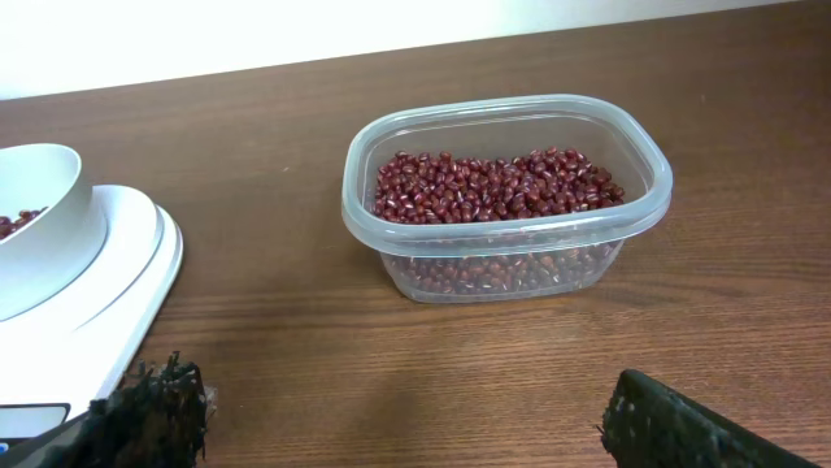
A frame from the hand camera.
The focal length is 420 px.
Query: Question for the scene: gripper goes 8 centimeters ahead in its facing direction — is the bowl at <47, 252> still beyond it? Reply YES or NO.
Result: YES
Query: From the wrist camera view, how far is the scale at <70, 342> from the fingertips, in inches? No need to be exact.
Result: 9 inches
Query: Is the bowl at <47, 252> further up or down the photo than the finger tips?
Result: up
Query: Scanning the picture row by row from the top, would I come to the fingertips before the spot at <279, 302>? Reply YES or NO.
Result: NO
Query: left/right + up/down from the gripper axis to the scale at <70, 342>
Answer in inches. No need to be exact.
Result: 7 inches left; 3 inches down
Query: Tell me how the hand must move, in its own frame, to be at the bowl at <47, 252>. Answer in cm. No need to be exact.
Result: 19 centimeters left; 3 centimeters down; 12 centimeters forward
